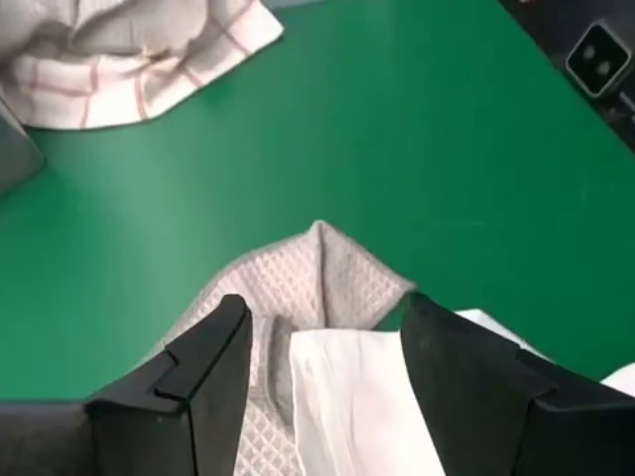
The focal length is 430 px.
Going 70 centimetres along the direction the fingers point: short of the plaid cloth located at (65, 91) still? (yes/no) No.
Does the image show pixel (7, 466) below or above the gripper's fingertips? Below.
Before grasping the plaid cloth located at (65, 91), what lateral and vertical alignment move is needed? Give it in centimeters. 21.6 to the left and 5.2 up
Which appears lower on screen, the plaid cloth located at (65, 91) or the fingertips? The fingertips.
